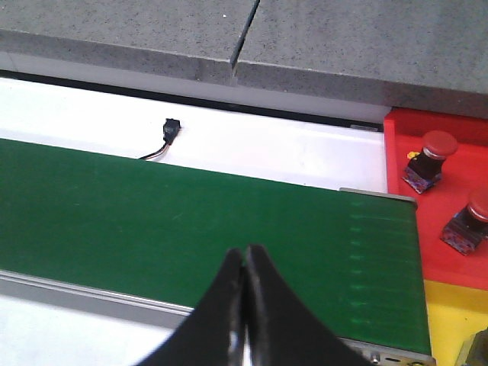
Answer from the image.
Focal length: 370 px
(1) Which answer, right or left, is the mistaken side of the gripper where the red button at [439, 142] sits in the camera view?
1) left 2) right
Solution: 1)
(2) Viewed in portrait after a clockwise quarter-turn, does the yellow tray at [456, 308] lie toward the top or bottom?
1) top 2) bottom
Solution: 2)
